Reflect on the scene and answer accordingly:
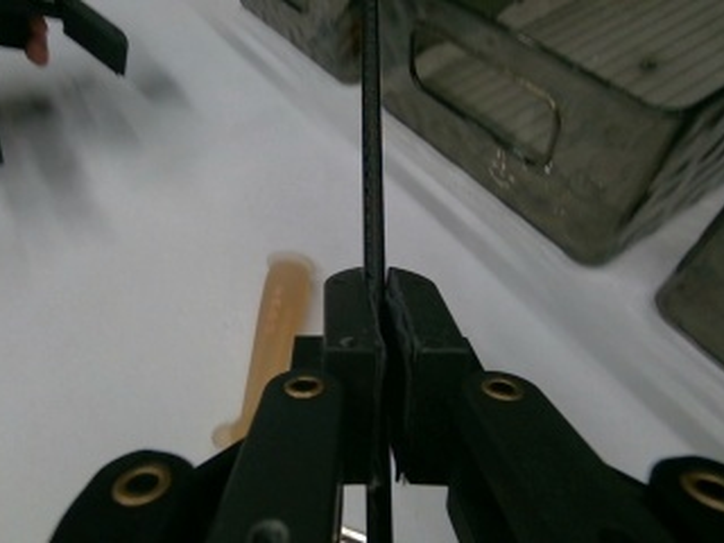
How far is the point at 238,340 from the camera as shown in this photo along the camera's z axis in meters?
0.199

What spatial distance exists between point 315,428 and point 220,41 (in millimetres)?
347

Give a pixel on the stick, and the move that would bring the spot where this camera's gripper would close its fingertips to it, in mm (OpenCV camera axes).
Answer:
(372, 136), offset (2, -38, 1)

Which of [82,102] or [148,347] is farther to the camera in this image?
[82,102]

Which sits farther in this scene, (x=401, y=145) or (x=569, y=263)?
(x=401, y=145)

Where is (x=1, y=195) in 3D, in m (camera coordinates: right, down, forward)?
(-0.209, -0.044, 0.267)

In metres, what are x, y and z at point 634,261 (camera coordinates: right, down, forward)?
(0.109, -0.004, 0.206)

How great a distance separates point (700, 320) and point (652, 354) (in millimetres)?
19

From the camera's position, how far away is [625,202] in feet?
0.578

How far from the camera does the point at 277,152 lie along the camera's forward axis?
0.265 meters

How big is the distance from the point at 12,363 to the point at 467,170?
0.731 ft

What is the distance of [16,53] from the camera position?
0.358 metres

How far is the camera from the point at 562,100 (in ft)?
0.559

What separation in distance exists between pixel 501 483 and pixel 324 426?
21 millimetres

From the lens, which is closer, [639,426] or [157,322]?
[639,426]

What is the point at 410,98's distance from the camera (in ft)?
0.811

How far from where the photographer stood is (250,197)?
0.247 metres

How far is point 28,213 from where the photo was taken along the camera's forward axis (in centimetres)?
25.7
